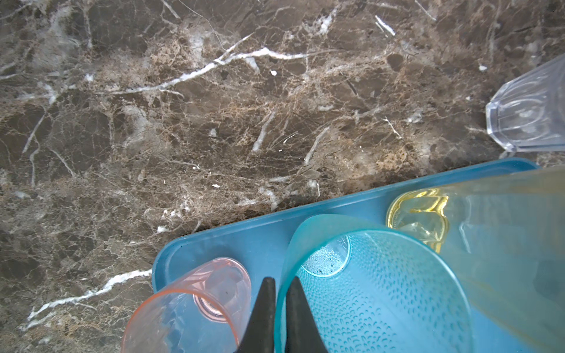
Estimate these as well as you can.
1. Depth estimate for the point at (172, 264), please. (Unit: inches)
That's 7.8 in.
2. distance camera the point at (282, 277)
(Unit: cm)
9.2 cm.
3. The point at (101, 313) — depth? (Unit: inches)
About 8.0 in from the camera.
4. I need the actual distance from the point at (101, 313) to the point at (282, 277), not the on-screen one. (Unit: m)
About 0.234 m.
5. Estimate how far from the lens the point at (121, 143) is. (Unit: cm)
It's roughly 20.3 cm from the lens.
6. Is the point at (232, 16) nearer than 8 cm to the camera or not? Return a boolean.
False
